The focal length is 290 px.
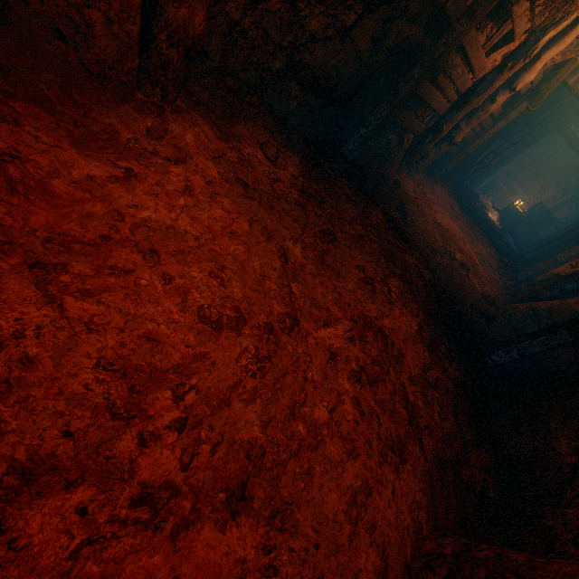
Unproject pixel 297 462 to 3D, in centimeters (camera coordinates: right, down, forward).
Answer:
(5, 106, 176)

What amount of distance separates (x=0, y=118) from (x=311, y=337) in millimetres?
2445

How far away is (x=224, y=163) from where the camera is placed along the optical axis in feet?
9.13

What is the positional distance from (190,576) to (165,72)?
318 cm

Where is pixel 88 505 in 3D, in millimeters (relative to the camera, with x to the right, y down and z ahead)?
(-772, 828, 1110)

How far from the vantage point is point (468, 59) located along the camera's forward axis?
4.90m

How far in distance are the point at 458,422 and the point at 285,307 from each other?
7.55ft

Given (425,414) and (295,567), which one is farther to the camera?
(425,414)

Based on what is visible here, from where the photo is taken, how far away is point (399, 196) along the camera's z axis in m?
5.90

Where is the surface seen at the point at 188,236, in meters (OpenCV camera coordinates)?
(-0.75, -0.39, 2.15)

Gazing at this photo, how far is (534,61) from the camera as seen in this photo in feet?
19.7

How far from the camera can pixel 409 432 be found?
2.52 metres

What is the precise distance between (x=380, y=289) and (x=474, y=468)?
189cm

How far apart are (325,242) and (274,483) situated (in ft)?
7.43

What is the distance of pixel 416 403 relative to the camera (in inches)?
109

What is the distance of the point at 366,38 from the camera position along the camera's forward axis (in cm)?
392

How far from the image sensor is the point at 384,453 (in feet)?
6.97

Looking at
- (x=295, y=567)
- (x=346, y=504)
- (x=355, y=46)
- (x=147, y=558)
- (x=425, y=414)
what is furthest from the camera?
(x=355, y=46)

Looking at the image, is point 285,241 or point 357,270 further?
point 357,270

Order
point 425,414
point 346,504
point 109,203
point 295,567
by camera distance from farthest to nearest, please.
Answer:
point 425,414, point 109,203, point 346,504, point 295,567

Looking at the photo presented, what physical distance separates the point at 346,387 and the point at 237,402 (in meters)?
1.00

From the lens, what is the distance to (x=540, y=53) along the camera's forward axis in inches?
234

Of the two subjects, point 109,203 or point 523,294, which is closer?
point 109,203
